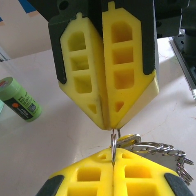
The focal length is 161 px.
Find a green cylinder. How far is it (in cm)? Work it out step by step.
Pixel: (17, 100)
Edge pixels: (10, 108), (25, 90)
Span in pixels = √((25 − 10)² + (108 − 90)²) = 23 px
Real span ≈ 5.0 cm
Distance from the camera = focal length × real span / span in pixels = 161 × 5.0 / 23 = 35.0 cm
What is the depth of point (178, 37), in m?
0.447
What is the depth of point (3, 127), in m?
0.406
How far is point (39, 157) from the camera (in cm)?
31.8
